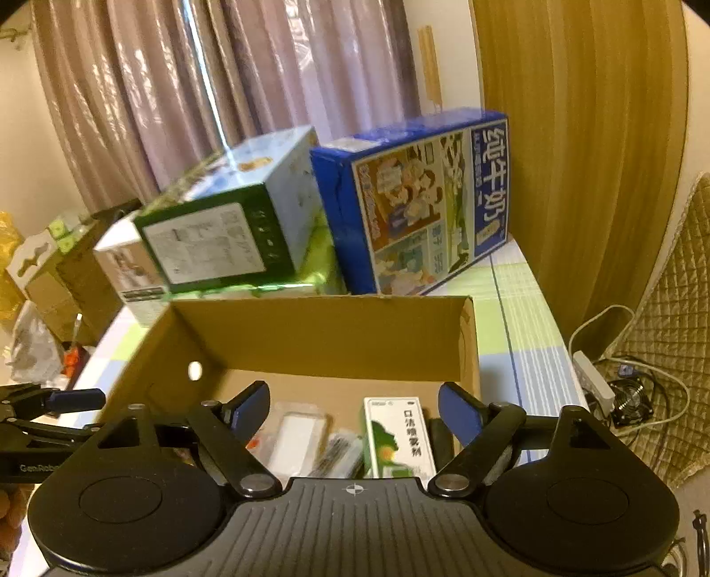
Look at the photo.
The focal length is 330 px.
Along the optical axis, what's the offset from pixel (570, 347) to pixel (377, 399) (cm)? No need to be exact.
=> I'd say -35 centimetres.
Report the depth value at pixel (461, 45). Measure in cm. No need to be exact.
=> Looks like 43 centimetres.
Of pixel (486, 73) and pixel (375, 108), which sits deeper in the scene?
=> Looks like pixel (375, 108).
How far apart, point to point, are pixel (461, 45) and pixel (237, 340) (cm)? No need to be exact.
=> Roughly 60 centimetres in a straight line.
